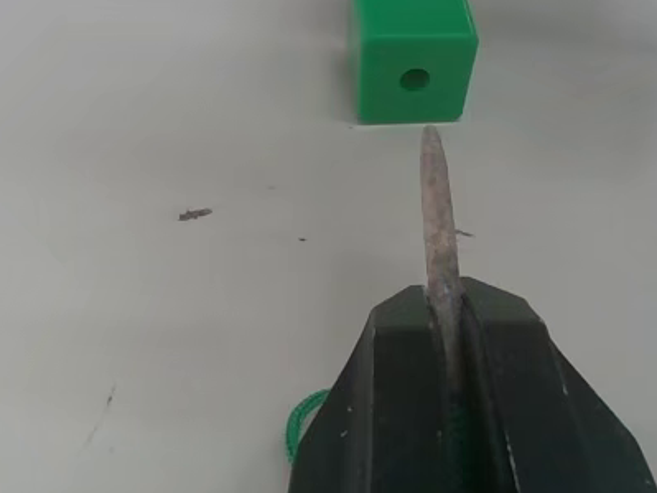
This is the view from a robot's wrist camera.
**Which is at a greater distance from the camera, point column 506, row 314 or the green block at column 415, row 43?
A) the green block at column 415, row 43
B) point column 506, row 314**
A

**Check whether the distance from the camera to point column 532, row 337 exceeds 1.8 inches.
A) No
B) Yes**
B

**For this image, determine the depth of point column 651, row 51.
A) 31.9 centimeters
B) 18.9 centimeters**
B

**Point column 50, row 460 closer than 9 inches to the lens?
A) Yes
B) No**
A

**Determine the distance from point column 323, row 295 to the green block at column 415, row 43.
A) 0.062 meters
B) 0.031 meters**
A

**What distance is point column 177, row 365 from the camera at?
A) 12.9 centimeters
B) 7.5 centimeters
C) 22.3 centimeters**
A

